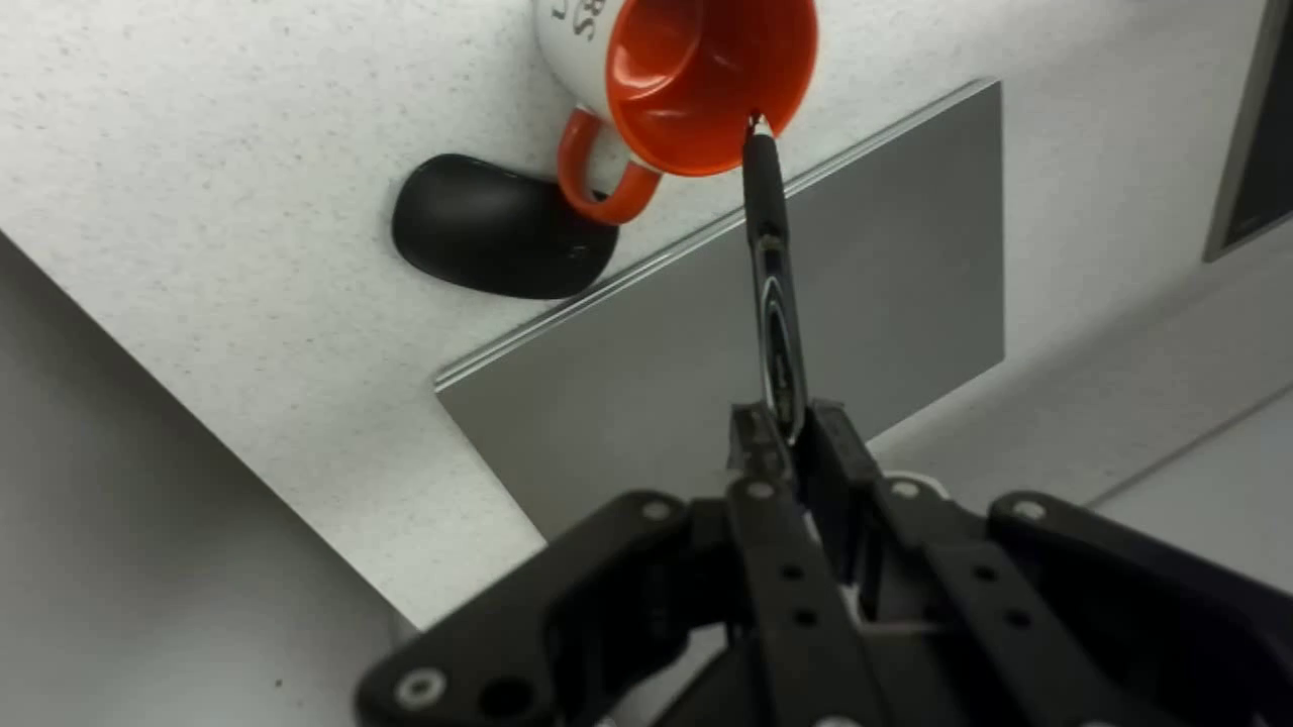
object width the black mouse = 5.9cm.
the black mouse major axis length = 10.6cm.
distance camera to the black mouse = 34.7cm.
